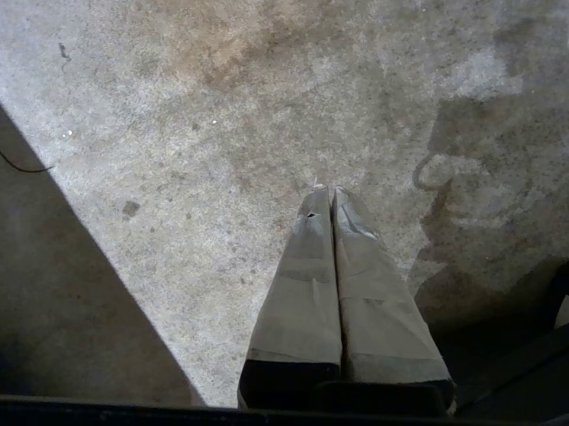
[request] please estimate depth for the spot at pixel <95, 186>
(Unit: cm)
[reply] Approximately 47.2 cm.
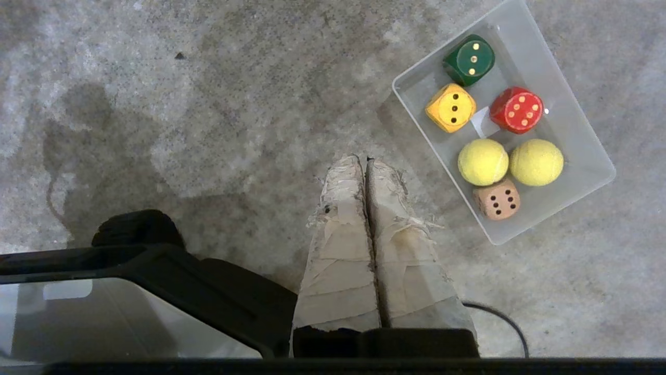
[request] please estimate depth for the tan die at <497, 199>
(Unit: cm)
[reply] Approximately 46.0 cm.
